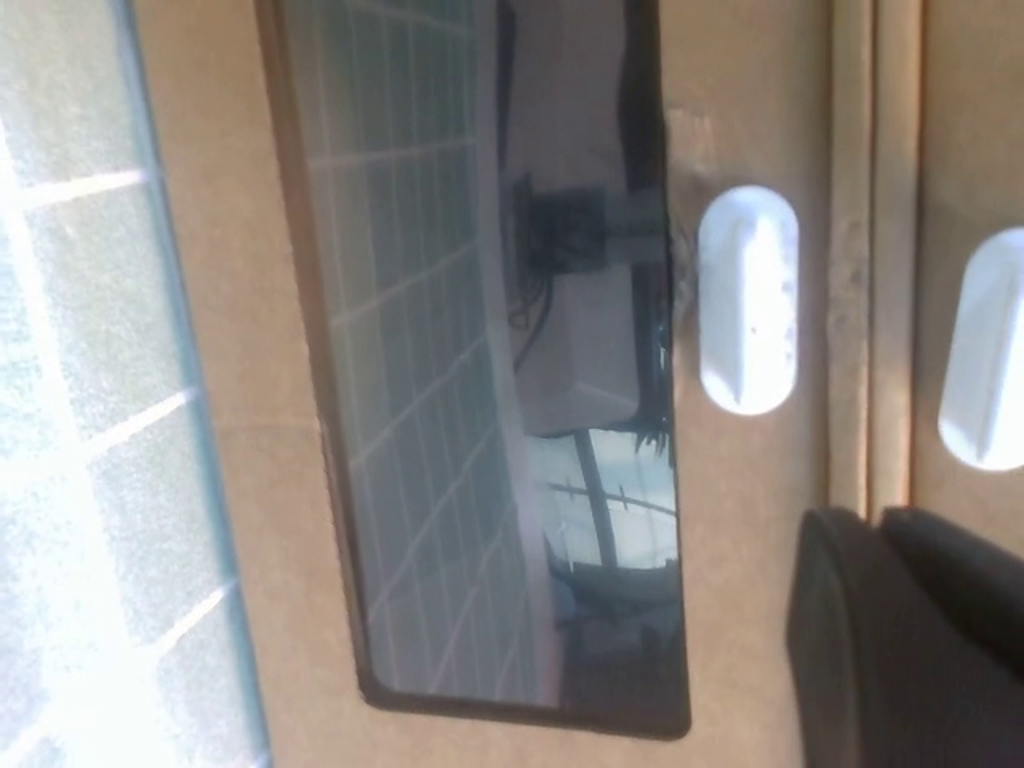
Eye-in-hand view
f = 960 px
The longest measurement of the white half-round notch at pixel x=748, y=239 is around 1.6 inches.
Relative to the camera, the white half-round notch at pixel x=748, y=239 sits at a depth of 6.4 inches.
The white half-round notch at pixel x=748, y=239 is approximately 0.6 inches in width.
